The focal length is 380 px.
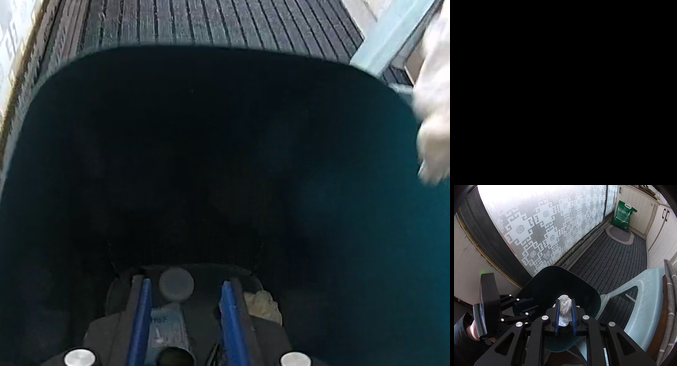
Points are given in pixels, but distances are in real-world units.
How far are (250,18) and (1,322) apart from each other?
0.708 meters

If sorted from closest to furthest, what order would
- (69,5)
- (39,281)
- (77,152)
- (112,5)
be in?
(39,281) → (77,152) → (69,5) → (112,5)

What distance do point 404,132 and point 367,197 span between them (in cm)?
5.6

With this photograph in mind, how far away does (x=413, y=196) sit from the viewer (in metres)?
0.208

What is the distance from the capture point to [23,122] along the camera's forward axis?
14.5 centimetres

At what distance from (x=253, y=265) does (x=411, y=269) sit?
0.210 meters

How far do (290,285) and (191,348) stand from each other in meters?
0.117

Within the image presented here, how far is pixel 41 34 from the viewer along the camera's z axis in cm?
41.1

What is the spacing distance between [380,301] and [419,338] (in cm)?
4.8

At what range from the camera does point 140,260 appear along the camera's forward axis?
0.363m

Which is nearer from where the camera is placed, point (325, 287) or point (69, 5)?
point (325, 287)

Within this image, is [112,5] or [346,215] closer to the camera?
[346,215]

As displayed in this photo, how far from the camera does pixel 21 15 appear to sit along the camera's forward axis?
334 millimetres

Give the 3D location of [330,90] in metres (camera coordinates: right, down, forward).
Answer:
(0.066, -0.057, 0.225)

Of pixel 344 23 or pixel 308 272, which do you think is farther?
pixel 344 23

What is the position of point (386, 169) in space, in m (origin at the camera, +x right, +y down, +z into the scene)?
(0.103, -0.009, 0.228)

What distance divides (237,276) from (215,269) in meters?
0.025

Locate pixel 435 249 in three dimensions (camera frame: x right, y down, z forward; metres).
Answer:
(0.120, 0.036, 0.189)

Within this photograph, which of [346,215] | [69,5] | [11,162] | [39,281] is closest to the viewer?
[11,162]

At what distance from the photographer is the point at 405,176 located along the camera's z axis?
213mm

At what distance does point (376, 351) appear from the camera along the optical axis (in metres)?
0.234

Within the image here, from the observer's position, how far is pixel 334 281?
0.960 feet

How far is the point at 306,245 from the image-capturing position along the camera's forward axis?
322 millimetres
